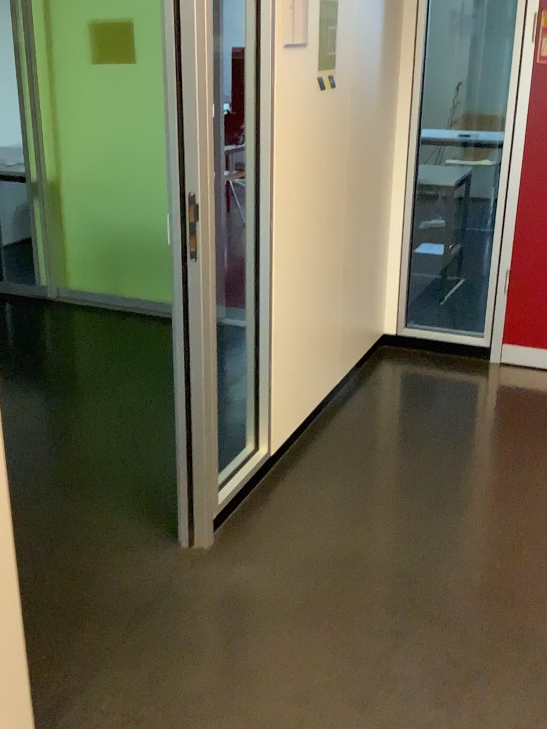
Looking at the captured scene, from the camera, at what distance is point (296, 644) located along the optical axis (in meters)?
2.27

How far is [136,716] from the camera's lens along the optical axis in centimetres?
203

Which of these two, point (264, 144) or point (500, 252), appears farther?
point (500, 252)

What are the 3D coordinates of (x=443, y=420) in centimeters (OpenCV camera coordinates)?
(72, 23, 358)

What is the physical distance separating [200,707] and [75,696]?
0.99ft

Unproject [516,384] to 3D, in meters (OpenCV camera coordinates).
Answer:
(1.13, 0.09, 3.95)

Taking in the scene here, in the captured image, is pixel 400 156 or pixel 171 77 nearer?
pixel 171 77

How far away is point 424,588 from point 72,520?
3.83ft

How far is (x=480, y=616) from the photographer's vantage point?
2.39 m

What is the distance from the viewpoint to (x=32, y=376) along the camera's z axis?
4.04 metres

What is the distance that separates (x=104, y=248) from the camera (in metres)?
4.94

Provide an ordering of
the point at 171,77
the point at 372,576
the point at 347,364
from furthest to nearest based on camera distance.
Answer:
the point at 347,364, the point at 372,576, the point at 171,77

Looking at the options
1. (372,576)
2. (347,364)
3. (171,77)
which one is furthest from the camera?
(347,364)

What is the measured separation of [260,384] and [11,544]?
979 mm

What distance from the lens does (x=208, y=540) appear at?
271cm

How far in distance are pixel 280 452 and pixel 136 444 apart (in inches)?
22.6

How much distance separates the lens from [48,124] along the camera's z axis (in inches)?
190

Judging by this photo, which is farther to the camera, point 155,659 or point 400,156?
point 400,156

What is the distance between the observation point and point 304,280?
3206 millimetres

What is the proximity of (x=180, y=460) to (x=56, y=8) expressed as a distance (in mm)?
3076

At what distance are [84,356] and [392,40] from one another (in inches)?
82.9

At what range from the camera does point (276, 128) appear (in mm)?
2695

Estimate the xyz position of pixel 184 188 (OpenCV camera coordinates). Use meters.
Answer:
(-0.24, -0.48, 2.29)
